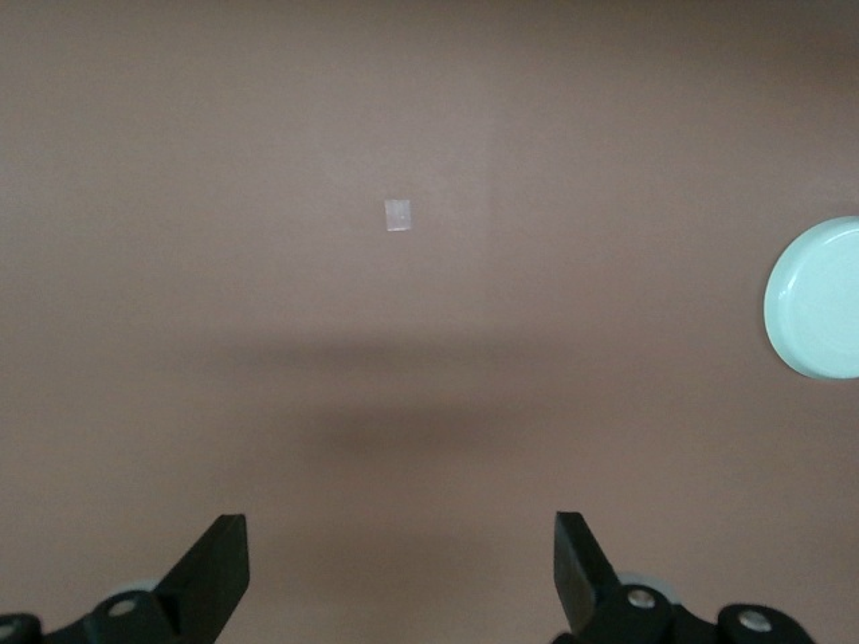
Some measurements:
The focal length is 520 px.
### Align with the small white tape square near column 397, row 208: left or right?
Left.

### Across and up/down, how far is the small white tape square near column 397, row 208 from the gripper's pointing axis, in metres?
0.026 m to the left / 0.150 m up.

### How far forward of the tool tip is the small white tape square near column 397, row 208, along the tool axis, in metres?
0.375 m.

